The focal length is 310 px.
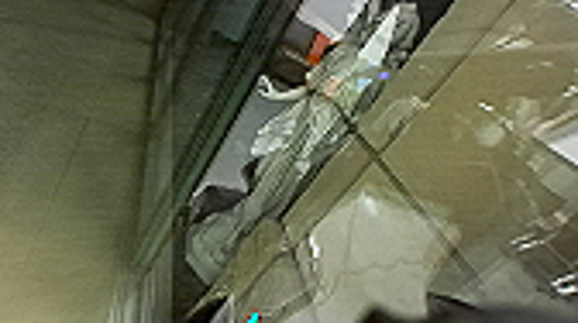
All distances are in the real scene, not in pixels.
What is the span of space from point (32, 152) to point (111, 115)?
41.4 cm

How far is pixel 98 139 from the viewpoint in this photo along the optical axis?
58.49 inches

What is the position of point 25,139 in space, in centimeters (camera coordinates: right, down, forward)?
(-114.3, -9.9, 134.9)

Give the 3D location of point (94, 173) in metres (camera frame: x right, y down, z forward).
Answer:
(-0.825, 0.050, 1.322)

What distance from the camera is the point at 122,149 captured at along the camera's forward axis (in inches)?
58.98

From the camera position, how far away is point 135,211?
1.343 metres

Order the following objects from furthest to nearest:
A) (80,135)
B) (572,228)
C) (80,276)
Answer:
1. (80,135)
2. (80,276)
3. (572,228)

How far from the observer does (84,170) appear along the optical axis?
1.317 m

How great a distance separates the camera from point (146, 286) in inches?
44.29

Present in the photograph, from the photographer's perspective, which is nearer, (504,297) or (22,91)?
(504,297)

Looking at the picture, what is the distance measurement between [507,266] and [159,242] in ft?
3.319

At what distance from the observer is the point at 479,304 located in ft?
0.862

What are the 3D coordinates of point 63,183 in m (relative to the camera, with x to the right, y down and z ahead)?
(-0.918, 0.091, 1.267)

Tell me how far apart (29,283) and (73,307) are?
0.157 m

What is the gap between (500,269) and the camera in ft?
0.882

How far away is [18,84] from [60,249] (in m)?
0.973

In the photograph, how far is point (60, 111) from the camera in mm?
1540

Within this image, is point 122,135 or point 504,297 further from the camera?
point 122,135

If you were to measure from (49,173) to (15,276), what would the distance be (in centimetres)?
44.2

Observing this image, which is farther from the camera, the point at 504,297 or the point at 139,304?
the point at 139,304

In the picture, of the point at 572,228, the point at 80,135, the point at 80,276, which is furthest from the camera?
the point at 80,135

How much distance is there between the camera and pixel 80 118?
1548mm

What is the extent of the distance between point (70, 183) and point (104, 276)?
1.388 feet
